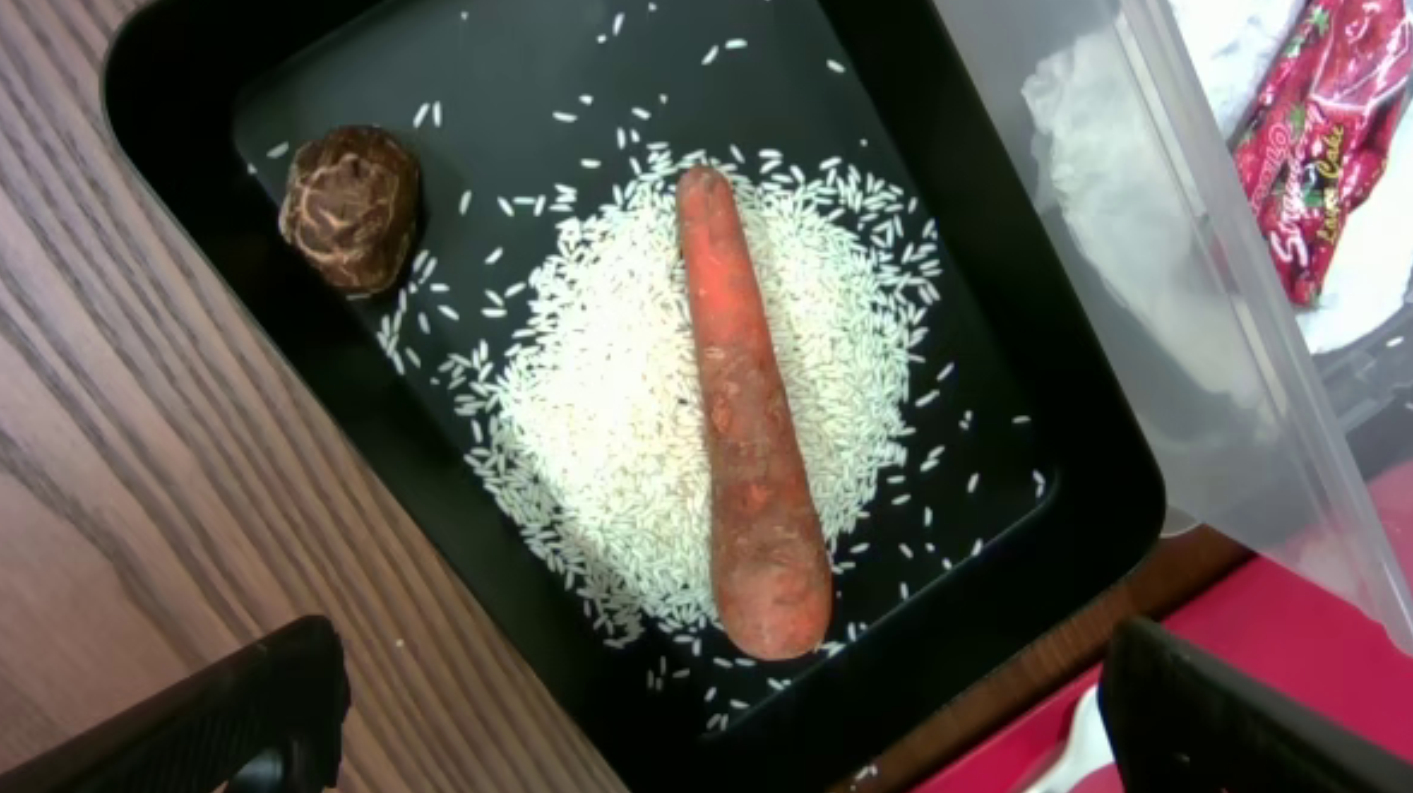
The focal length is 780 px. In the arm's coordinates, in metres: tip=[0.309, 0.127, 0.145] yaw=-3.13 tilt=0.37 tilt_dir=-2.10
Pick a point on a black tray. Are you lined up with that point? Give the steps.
Black tray: pixel (308, 39)
Going straight down, the gripper lands at: (631, 423)
Offset right in the image ≈ -0.087 m
Offset up in the image ≈ 0.107 m
Image right, in the arm's axes = (cos(yaw), sin(yaw)) = (cos(-3.13), sin(-3.13)) = (-1.000, -0.012)
Image up, in the arm's axes = (-sin(yaw), cos(yaw)) = (0.012, -1.000)
Move = offset right × image right + offset up × image up = -0.087 × (-1.000, -0.012) + 0.107 × (0.012, -1.000) = (0.088, -0.106) m
Goal = tip + move = (0.309, 0.127) + (0.088, -0.106) = (0.397, 0.021) m
Length of the move = √(0.088² + (-0.106)²) = 0.138 m
Lined up (within 0.02 m)? 0.138 ≥ 0.02, so no
